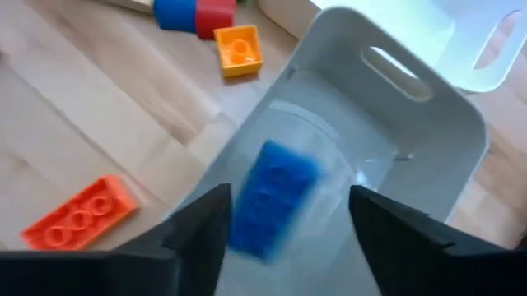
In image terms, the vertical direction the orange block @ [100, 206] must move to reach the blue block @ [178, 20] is up.
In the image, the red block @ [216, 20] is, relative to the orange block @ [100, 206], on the right.
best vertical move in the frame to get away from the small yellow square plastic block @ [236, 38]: down
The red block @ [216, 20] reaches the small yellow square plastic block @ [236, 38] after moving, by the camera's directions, 0.6 inches right, 0.6 inches down and 0.1 inches back.
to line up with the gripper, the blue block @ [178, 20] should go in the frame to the right.
